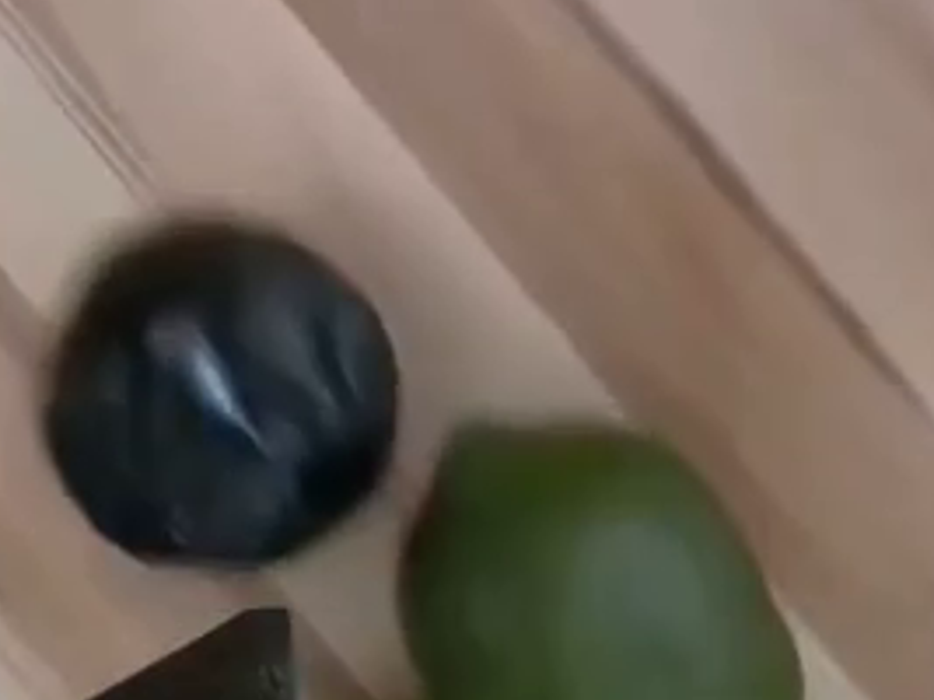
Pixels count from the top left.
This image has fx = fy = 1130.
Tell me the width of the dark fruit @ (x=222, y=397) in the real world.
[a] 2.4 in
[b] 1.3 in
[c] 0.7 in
a
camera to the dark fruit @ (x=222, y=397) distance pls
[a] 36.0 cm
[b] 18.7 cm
b
